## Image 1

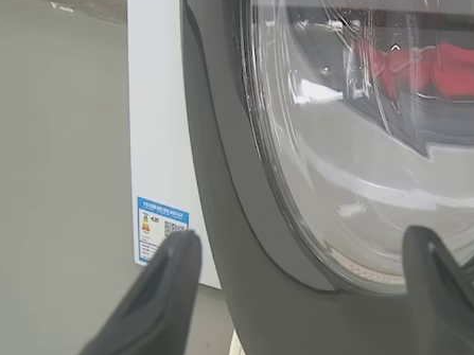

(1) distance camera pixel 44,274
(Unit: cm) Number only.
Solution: 74.1
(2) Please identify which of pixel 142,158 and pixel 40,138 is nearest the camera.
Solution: pixel 142,158
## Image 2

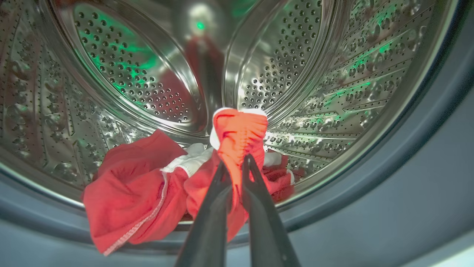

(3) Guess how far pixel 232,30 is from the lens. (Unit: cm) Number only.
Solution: 33.5
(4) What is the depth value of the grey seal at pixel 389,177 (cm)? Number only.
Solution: 11.1
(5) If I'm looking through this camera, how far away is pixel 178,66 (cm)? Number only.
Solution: 37.6
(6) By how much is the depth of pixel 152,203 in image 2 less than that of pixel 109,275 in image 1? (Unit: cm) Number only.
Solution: 59.6
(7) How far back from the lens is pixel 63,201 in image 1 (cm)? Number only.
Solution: 85.0
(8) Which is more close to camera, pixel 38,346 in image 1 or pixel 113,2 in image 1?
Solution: pixel 38,346 in image 1
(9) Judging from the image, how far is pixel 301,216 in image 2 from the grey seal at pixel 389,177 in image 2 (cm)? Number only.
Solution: 7.2
